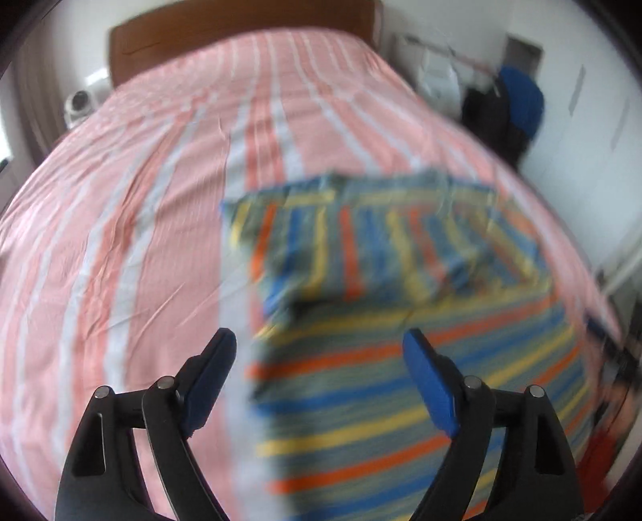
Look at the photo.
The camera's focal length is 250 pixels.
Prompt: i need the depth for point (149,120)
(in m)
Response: About 0.470 m

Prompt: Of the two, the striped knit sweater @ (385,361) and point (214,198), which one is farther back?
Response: Point (214,198)

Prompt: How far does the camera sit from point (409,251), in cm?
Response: About 23.4 cm

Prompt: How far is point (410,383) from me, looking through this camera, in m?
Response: About 0.156 m

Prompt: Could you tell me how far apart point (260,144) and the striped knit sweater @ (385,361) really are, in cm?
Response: About 35.6 cm

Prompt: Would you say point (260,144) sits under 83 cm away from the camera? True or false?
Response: True

